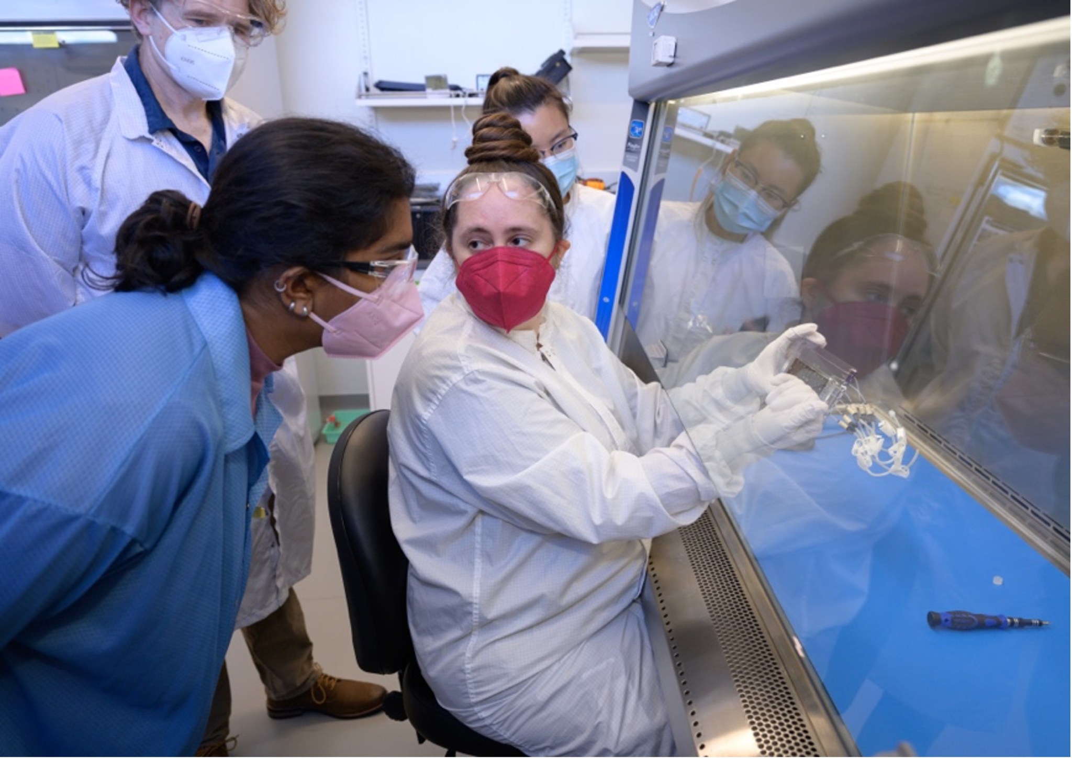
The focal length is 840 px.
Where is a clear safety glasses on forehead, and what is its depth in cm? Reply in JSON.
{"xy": [504, 185], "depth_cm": 138.9}
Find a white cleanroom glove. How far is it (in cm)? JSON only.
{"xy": [771, 363], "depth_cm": 116.9}
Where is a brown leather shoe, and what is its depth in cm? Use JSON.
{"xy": [331, 699], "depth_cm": 207.0}
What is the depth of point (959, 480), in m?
1.057
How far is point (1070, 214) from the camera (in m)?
0.805
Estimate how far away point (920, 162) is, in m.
0.986
